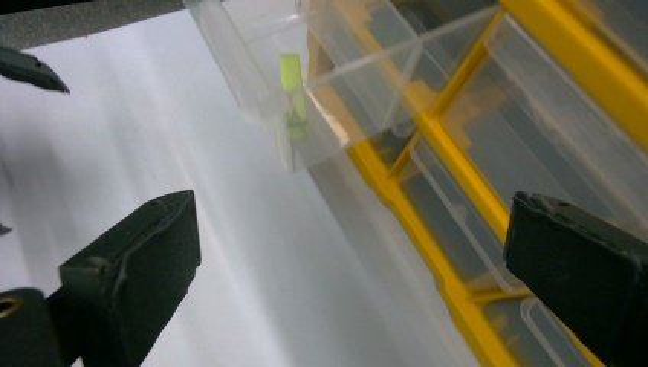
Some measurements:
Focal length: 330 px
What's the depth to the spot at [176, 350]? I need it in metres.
0.252 metres.
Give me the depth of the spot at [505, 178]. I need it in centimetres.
18.9 centimetres.
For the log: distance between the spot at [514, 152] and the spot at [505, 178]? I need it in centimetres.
1.8 centimetres.
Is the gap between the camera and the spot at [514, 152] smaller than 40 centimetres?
Yep.
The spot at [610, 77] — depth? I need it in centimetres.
11.8 centimetres.
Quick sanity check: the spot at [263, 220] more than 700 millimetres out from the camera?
Nope.
